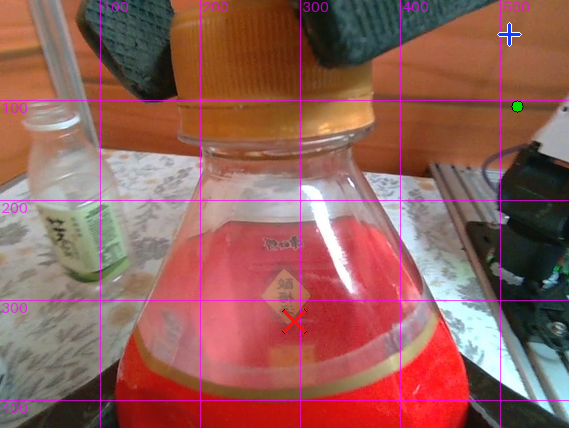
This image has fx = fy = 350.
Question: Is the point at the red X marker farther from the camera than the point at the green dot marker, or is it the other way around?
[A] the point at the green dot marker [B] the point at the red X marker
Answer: [A] the point at the green dot marker

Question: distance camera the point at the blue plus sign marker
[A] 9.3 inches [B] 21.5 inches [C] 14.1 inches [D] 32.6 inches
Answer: [B] 21.5 inches

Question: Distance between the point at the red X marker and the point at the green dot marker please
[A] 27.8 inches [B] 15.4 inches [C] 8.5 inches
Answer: [A] 27.8 inches

